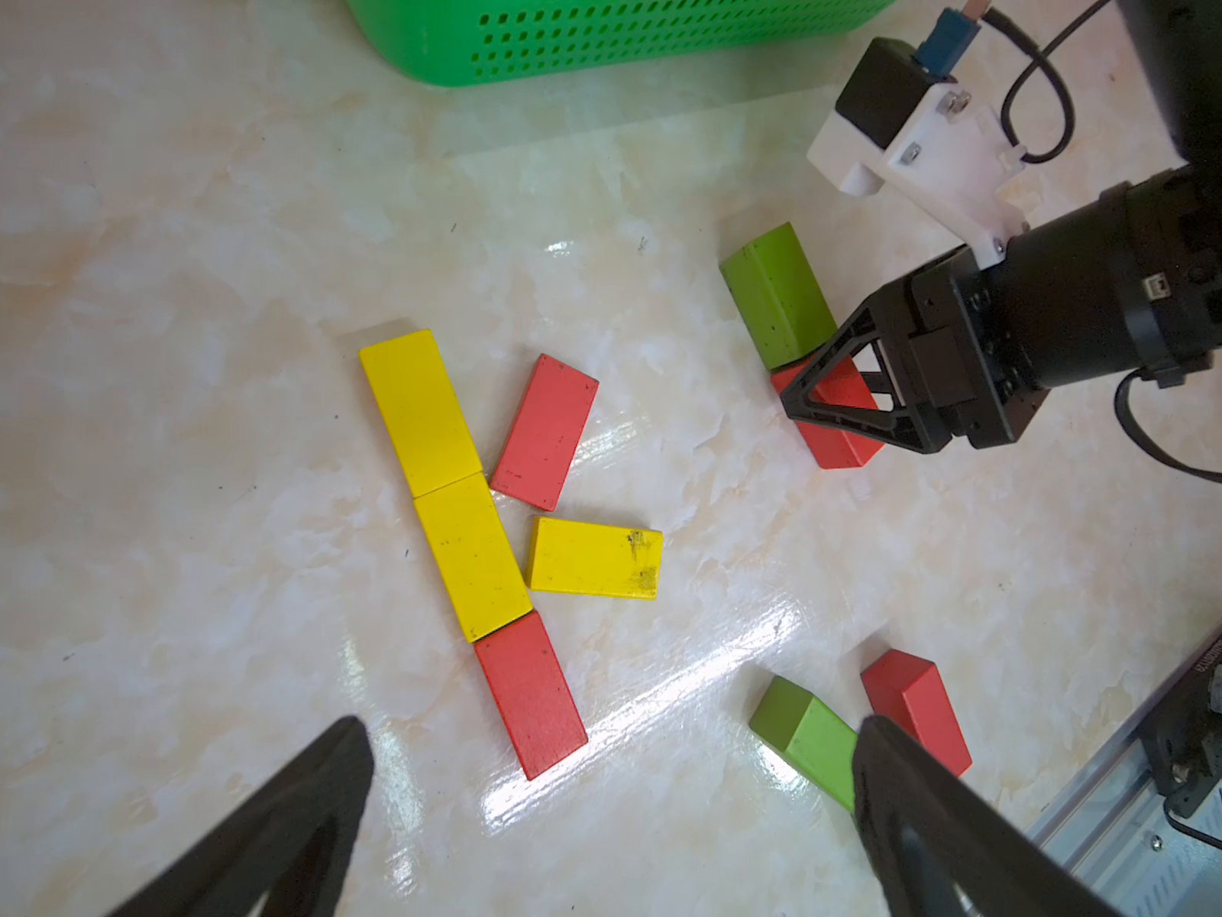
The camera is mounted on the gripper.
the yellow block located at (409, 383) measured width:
29 mm
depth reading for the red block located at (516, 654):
215 mm
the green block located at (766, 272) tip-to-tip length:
59 mm
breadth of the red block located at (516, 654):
29 mm
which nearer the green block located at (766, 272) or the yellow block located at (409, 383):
The yellow block
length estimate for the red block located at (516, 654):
59 mm
